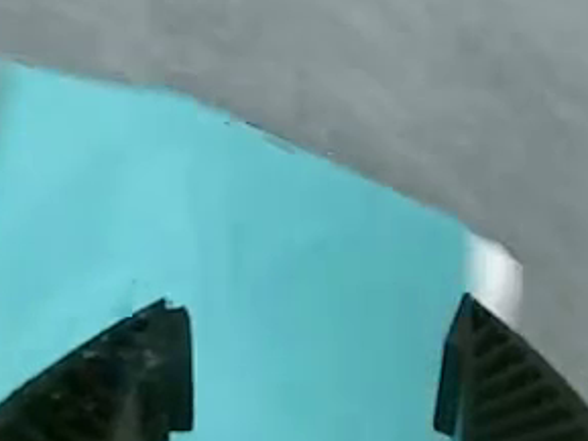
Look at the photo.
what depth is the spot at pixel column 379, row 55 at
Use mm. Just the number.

374

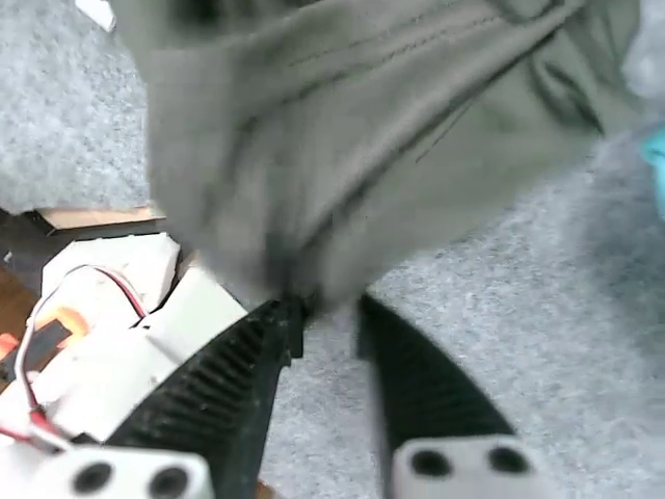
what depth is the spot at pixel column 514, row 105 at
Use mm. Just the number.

153

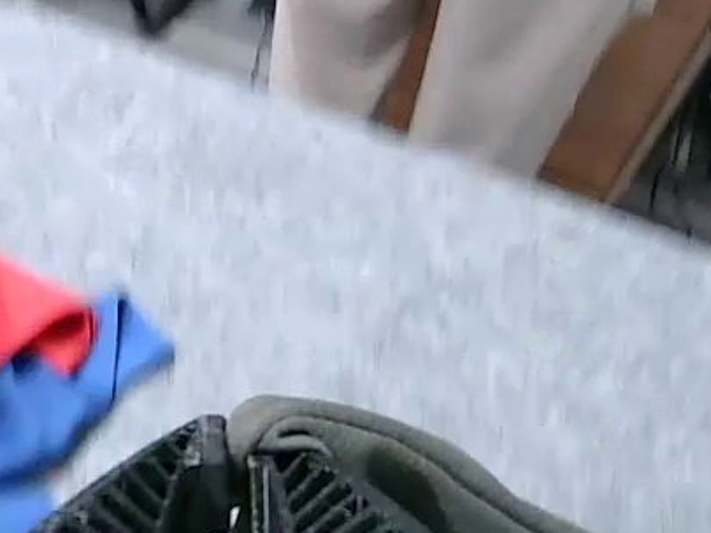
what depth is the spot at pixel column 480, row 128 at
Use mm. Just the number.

667

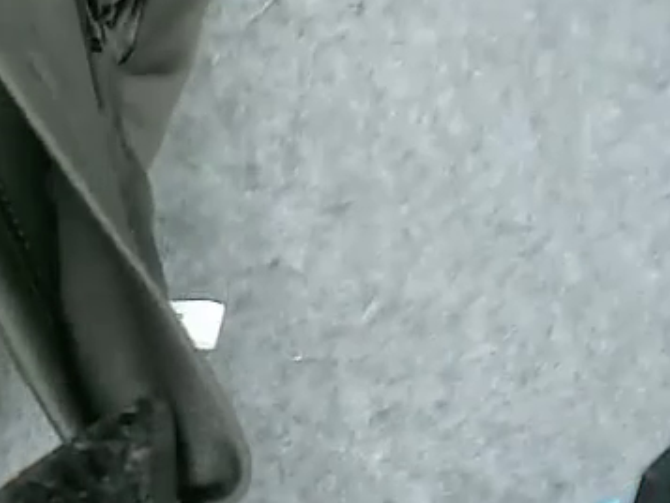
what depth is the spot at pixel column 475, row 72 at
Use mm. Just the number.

392

